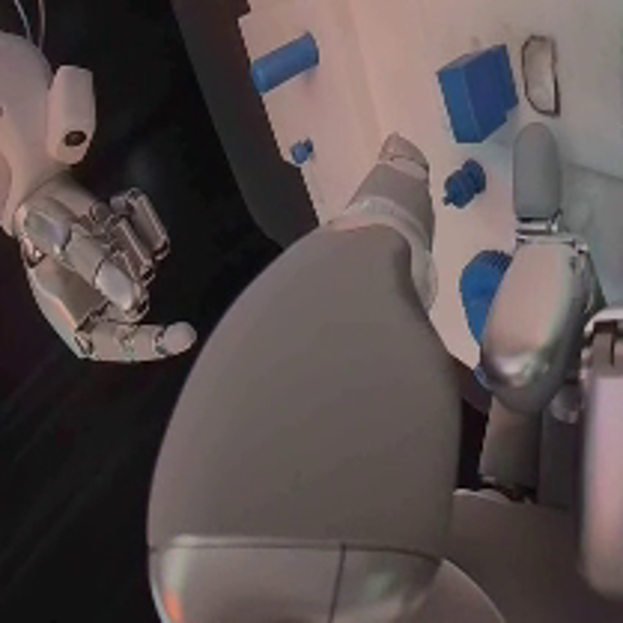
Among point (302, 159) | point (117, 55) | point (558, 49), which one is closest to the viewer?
point (558, 49)

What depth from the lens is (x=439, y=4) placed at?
0.427 feet

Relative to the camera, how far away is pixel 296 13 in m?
0.213

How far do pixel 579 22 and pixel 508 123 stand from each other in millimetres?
46

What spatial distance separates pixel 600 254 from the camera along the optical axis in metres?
0.127

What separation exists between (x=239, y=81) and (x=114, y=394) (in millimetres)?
870

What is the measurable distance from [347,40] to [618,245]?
0.153 meters

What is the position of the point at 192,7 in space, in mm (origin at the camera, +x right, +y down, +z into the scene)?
(-149, -253, 403)

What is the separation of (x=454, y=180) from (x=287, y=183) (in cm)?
26.4

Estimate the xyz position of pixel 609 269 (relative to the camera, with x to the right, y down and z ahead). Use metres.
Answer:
(0.113, -0.012, 0.127)

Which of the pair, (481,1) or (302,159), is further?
(302,159)

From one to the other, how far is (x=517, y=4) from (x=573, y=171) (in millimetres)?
54

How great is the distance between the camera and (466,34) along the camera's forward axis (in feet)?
0.410

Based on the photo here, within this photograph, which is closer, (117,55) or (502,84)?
(502,84)

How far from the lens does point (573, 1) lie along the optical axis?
3.29 inches

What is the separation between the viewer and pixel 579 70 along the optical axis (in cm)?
9.2

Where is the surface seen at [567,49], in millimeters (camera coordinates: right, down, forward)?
(72, -63, 92)

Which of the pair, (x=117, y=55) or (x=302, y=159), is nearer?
(x=302, y=159)

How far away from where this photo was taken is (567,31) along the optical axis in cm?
9.0

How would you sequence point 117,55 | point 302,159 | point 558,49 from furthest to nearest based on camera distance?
point 117,55 > point 302,159 > point 558,49

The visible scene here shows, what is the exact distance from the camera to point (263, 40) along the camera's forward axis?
10.33 inches

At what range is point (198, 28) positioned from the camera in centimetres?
41.6

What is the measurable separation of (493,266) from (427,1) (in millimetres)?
102
